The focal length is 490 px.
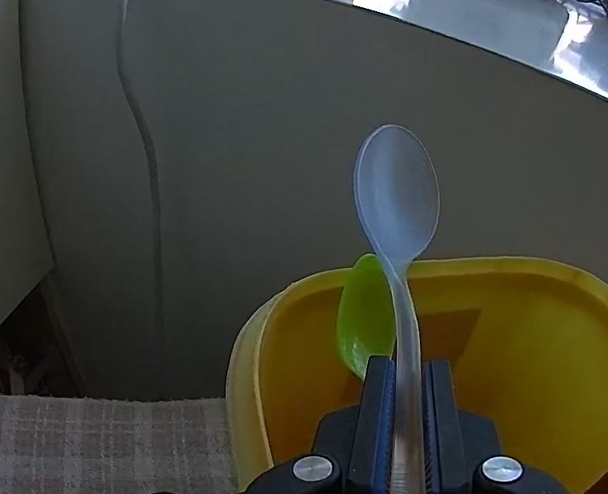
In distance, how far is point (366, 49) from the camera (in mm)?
236

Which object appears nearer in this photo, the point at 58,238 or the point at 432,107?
the point at 432,107

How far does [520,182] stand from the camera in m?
0.231

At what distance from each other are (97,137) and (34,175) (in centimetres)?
11.5

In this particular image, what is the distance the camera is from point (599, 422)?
0.154 meters

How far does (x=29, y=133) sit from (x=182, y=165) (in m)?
0.185

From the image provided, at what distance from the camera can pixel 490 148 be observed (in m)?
0.230

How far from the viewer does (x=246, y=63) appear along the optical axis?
0.890ft

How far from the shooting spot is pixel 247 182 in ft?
1.033

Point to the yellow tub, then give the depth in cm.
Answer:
[566, 288], 16.3 cm

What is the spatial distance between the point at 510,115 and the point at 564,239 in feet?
0.239

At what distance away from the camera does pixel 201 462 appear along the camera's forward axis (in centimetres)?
22.9

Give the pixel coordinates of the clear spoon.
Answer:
(397, 199)

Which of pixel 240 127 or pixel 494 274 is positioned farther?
pixel 240 127

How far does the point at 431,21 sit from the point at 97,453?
0.278 m

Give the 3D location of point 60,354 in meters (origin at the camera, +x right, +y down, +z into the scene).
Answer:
(-0.314, 0.130, 0.564)

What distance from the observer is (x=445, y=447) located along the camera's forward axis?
81 mm

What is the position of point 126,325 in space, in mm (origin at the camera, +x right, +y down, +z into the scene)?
(-182, 77, 474)

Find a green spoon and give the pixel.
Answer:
(362, 311)

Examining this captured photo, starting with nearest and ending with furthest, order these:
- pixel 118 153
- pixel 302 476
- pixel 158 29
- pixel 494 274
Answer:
pixel 302 476 < pixel 494 274 < pixel 158 29 < pixel 118 153
